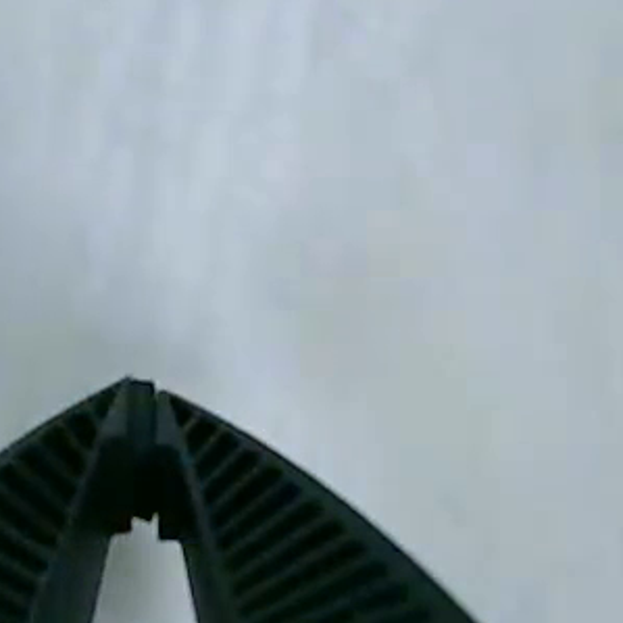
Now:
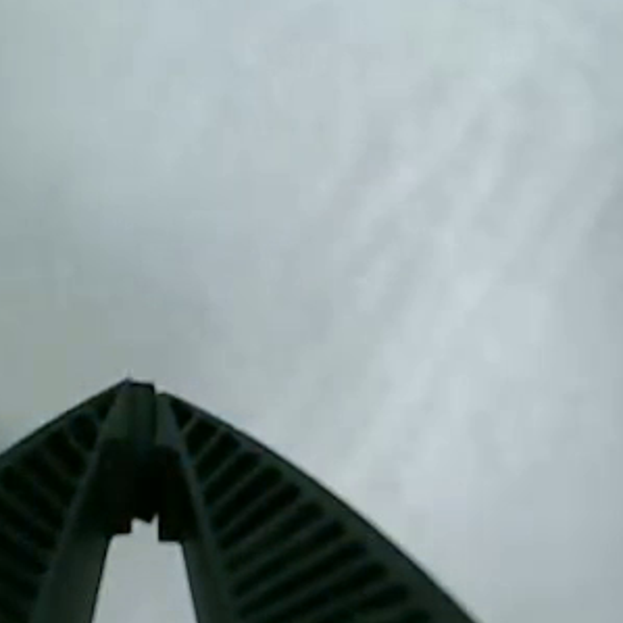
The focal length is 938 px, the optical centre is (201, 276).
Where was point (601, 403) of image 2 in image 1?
[384, 202]
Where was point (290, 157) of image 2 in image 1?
[7, 97]
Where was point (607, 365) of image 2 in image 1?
[377, 163]
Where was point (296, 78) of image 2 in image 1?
out of view
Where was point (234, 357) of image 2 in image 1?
[29, 313]
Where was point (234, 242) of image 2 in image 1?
out of view
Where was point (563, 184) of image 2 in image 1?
[271, 2]
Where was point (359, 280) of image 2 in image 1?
[115, 186]
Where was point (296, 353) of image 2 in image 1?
[84, 283]
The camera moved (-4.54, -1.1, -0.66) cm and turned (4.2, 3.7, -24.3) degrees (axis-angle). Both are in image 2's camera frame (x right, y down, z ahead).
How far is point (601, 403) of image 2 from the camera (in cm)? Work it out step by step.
Same point in image 1: (384, 202)
Lens distortion: small
Without the rotation = (384, 202) rotated by (-4.2, -3.7, 24.3) degrees = (323, 338)
Disparity in x = 323 - 601 = -278 px
Pixels from centre = 323 - 201 = 122 px
Depth = (focal length · move right - pixels from centre · move ahead) / disparity = (938 · (-4.54) - 122 · (-0.66)) / (-278) = (-4258.52 - (-80.52)) / (-278) = -4178 / (-278) = 15.0 cm
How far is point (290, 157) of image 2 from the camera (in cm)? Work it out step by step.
Same point in image 1: (7, 97)
Lens distortion: small
Without the rotation = (7, 97) rotated by (-4.2, -3.7, 24.3) degrees = (25, 87)
Disparity in x = 25 - 290 = -265 px
Pixels from centre = 25 - 201 = -176 px
Depth = (focal length · move right - pixels from centre · move ahead) / disparity = (938 · (-4.54) - (-176) · (-0.66)) / (-265) = (-4258.52 - 116.16) / (-265) = -4374.68 / (-265) = 16.5 cm
